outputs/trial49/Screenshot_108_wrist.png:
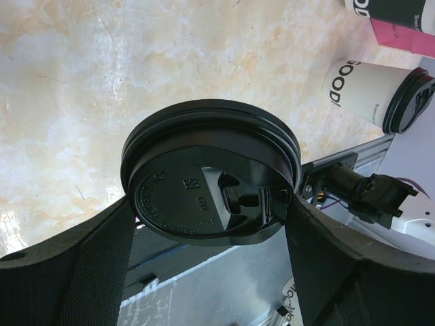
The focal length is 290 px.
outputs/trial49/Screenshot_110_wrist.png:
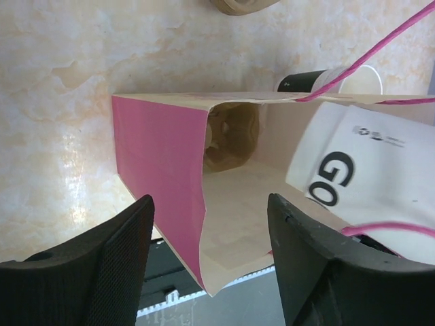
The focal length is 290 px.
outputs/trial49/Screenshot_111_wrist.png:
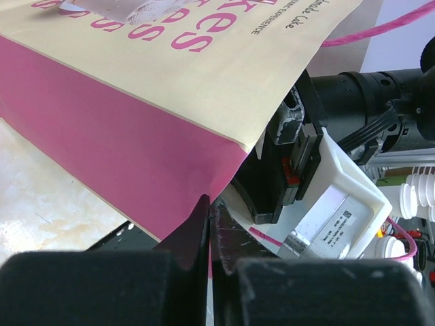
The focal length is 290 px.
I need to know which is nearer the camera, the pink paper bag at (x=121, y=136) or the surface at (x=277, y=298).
The surface at (x=277, y=298)
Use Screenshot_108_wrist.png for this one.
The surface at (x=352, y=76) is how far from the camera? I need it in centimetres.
Approx. 40.7 centimetres
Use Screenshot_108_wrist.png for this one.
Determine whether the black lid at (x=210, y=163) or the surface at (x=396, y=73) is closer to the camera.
The black lid at (x=210, y=163)
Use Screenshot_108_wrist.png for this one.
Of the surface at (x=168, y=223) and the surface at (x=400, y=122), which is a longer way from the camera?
The surface at (x=400, y=122)
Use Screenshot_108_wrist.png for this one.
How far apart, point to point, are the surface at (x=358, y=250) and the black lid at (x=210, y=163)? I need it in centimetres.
Approx. 6.1 centimetres
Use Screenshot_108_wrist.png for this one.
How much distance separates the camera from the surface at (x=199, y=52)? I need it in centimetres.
Approx. 27.4 centimetres
